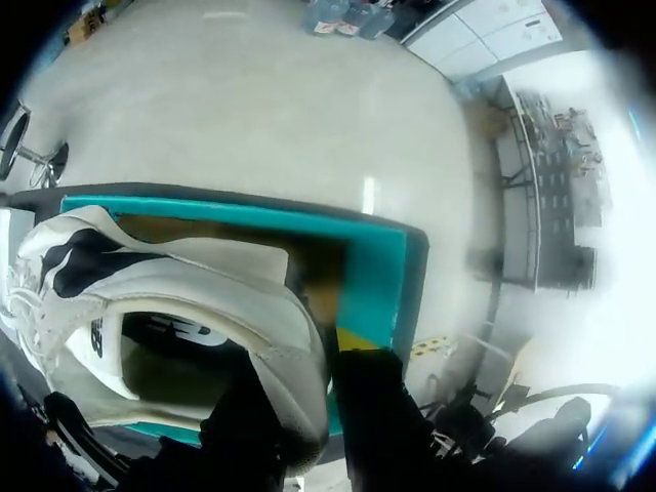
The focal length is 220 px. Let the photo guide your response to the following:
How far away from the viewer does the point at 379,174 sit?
134.1 centimetres

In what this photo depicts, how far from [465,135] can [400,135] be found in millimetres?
1129

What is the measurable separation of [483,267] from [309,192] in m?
1.96

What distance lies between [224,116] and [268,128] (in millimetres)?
269

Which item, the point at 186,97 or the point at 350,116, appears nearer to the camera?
the point at 186,97

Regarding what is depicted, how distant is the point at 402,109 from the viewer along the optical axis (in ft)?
4.67

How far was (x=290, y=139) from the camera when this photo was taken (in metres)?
1.12

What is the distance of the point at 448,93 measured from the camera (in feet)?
5.55

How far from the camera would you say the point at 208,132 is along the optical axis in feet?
3.10

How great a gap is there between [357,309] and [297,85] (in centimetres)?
140.5

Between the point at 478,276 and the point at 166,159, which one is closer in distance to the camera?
the point at 166,159

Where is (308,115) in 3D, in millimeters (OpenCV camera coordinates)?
(-83, -806, 1148)

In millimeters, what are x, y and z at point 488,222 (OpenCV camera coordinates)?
(1886, -274, 1906)

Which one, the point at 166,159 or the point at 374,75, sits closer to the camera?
the point at 166,159

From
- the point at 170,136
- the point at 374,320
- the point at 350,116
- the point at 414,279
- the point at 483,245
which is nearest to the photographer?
the point at 374,320

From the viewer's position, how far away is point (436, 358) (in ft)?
5.45

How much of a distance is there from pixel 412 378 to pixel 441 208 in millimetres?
1505

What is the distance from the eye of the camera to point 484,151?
6.281 feet

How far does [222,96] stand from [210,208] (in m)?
1.25

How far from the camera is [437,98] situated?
1607mm

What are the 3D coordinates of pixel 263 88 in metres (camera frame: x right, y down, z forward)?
(-0.355, -0.975, 1.036)

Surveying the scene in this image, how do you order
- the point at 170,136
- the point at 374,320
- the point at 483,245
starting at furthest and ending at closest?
the point at 483,245
the point at 170,136
the point at 374,320

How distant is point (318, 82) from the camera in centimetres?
116.0
